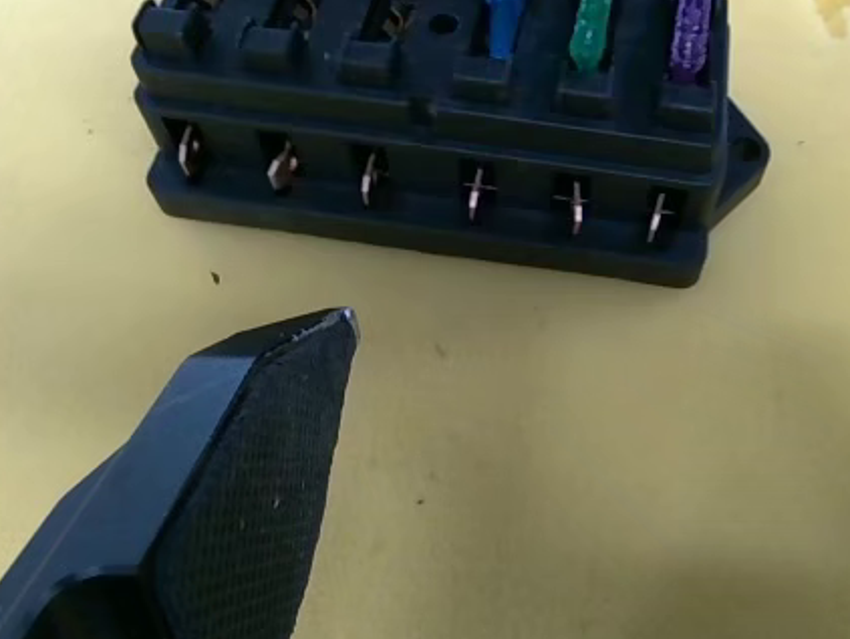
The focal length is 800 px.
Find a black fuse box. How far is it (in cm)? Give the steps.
Location: (323, 93)
Edges: (135, 52), (762, 140)
Span in pixels = sqrt((762 - 135)**2 + (140 - 52)**2) = 633 px
True span ~ 9.9 cm
Depth = focal length * true span / span in pixels = 800 * 9.9 / 633 = 12.5 cm
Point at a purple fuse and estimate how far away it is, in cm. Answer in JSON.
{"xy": [695, 3], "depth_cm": 11.7}
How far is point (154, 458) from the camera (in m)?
0.06
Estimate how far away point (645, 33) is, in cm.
12.1
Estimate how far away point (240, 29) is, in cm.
11.8
